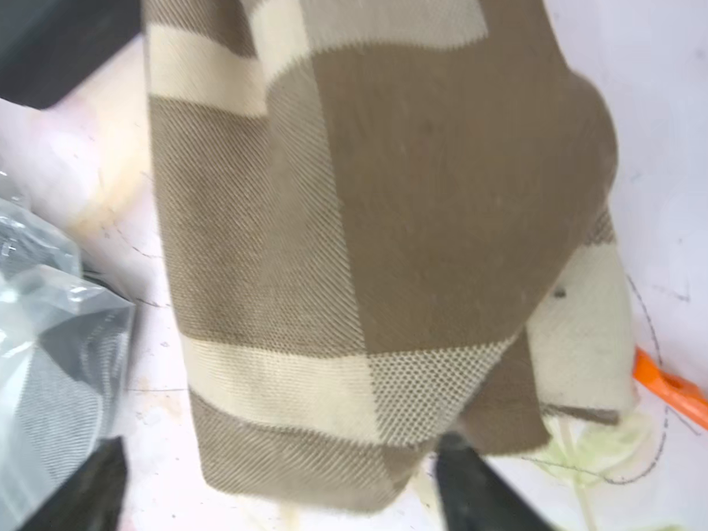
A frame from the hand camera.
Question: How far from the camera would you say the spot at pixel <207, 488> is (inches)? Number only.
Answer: 9.2

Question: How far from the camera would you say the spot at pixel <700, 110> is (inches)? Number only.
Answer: 7.1

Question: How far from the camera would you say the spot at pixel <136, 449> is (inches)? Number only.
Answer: 9.8

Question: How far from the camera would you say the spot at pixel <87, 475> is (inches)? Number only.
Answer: 2.9

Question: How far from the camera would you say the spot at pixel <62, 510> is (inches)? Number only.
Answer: 2.5

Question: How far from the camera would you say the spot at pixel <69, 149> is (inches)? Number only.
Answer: 10.4

